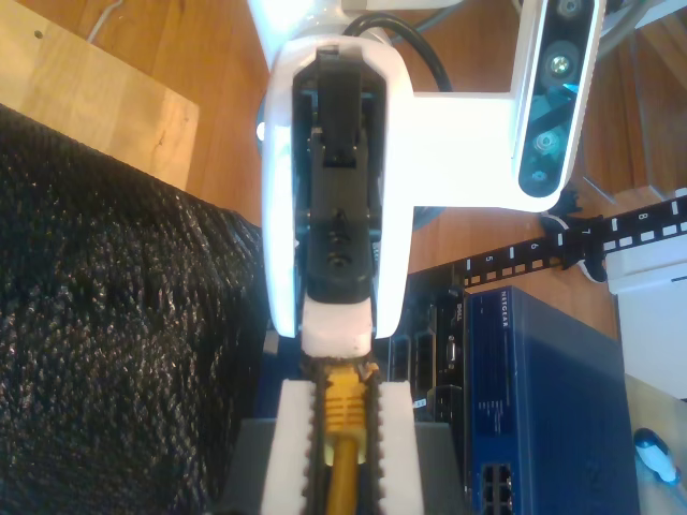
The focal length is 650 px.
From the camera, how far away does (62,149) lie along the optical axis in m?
0.508

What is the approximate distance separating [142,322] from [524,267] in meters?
0.319

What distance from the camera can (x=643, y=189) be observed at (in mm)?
3318

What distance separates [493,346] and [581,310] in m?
2.512

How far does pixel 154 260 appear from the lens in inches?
21.59

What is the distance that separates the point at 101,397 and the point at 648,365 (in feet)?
9.410

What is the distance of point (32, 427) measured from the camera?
461 millimetres

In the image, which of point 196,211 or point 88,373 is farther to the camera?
point 196,211

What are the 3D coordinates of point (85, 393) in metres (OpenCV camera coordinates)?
(-0.198, 0.103, 0.492)

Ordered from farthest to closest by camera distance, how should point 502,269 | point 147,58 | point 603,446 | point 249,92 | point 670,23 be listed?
point 670,23, point 249,92, point 147,58, point 603,446, point 502,269

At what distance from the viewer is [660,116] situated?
11.699 ft

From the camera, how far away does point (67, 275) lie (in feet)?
1.624

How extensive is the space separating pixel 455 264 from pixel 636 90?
130.45 inches

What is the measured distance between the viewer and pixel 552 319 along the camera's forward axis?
1.929 ft

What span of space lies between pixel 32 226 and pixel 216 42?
1.529 m

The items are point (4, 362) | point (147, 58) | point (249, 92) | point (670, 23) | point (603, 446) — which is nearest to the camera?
point (4, 362)

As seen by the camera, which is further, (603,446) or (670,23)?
(670,23)

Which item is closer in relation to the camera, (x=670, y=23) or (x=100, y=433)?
(x=100, y=433)

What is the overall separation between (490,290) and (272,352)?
0.707 ft

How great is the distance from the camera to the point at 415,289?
0.611 meters

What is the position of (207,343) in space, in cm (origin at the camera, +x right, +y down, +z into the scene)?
(-12.6, 7.8, 57.5)

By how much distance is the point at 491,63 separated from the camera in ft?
8.882

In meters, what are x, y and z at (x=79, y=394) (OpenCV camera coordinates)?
(-0.201, 0.103, 0.489)
